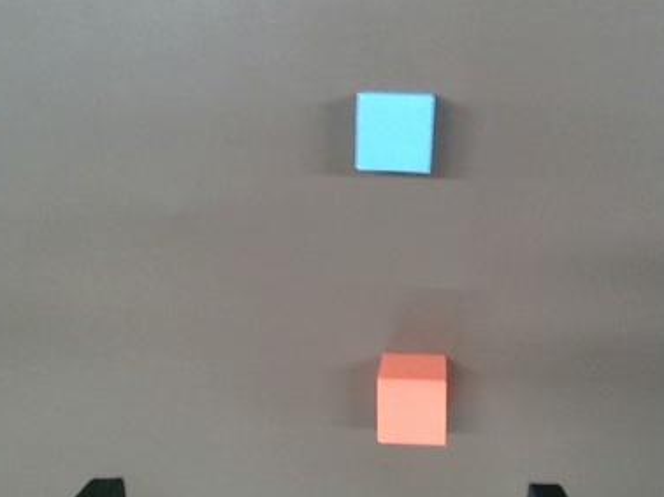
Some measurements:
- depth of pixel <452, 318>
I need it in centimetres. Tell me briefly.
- Approximately 63.1 centimeters.
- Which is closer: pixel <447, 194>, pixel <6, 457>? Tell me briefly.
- Going with pixel <447, 194>.
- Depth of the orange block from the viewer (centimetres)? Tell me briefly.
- Depth: 59.9 centimeters.
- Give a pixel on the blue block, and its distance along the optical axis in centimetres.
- <394, 132>, 53.8 centimeters
